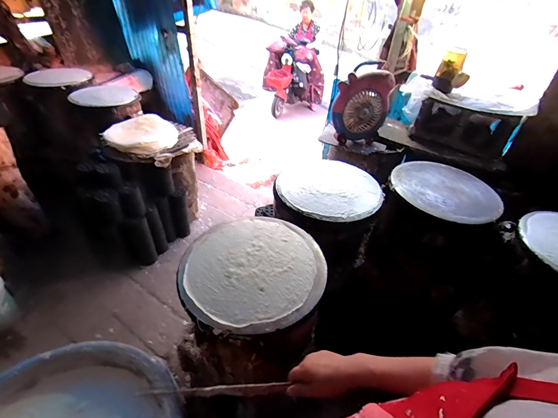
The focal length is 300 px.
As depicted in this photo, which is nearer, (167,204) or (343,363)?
(343,363)

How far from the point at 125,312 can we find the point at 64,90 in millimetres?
1410

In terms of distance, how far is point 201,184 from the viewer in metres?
2.497

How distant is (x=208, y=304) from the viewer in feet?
2.216

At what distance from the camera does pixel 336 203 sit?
97.7cm

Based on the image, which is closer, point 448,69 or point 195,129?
point 448,69

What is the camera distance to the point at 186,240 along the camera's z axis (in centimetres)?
201.3

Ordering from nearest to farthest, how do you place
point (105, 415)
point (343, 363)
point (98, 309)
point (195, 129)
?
point (343, 363)
point (105, 415)
point (98, 309)
point (195, 129)

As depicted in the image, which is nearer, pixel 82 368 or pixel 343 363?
pixel 343 363

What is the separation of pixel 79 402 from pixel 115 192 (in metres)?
1.029

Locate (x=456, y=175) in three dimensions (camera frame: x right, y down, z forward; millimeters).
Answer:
(710, -133, 1179)

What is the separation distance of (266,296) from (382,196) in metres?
0.587

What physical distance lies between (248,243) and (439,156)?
1.029 m

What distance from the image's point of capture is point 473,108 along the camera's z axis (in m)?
1.262

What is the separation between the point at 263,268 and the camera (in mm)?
749

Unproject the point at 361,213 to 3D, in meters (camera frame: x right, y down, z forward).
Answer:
(0.268, 0.015, 0.962)

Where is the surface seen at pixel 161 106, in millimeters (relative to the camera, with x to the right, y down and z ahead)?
(-1024, -890, 2563)

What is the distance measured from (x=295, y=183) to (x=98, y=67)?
2219 millimetres

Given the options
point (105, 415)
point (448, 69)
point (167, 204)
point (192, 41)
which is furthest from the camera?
point (192, 41)

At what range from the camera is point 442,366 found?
0.422 meters

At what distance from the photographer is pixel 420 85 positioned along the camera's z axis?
1300 mm

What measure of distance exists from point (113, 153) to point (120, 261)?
60.1 centimetres

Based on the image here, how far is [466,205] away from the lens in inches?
40.42
